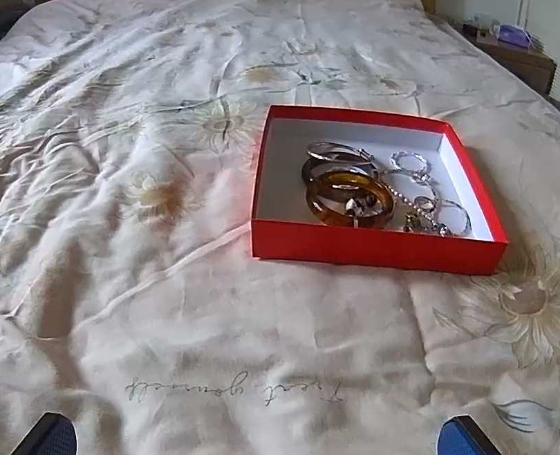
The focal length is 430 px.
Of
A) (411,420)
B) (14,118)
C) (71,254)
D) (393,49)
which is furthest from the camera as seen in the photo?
(393,49)

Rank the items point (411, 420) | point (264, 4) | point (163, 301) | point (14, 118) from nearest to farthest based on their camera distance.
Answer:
point (411, 420)
point (163, 301)
point (14, 118)
point (264, 4)

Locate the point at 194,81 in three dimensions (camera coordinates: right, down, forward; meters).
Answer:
(-0.133, -0.238, 0.652)

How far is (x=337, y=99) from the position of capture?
562 mm

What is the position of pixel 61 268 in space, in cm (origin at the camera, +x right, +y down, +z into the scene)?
(-18.3, 3.0, 32.5)

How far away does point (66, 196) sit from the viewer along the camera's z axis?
41.2cm

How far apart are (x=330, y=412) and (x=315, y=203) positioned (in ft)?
0.582

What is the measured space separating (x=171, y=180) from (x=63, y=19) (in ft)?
4.376

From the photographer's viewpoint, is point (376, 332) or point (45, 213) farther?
point (45, 213)

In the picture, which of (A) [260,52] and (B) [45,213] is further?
(A) [260,52]

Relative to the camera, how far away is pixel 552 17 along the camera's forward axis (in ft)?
4.843

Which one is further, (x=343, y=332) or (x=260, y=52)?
(x=260, y=52)

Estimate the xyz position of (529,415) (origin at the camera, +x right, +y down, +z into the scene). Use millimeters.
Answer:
(163, 113, 220)

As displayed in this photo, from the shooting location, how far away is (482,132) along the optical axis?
1.631 ft

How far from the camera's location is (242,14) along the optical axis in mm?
1095

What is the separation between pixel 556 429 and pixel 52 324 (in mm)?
367

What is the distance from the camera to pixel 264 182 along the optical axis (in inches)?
15.77

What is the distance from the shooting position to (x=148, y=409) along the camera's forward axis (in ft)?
0.755

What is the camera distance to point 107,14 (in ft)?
4.209

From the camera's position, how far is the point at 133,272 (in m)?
0.329

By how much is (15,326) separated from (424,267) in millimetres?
323

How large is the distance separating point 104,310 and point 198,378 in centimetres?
10.7

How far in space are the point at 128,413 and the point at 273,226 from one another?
0.163m
